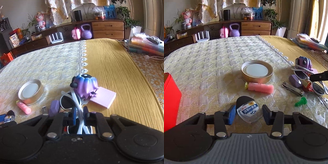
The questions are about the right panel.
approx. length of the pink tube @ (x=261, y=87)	5.9 cm.
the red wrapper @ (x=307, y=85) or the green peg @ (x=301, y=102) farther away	The red wrapper.
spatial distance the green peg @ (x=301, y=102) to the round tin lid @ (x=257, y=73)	11.5 cm.
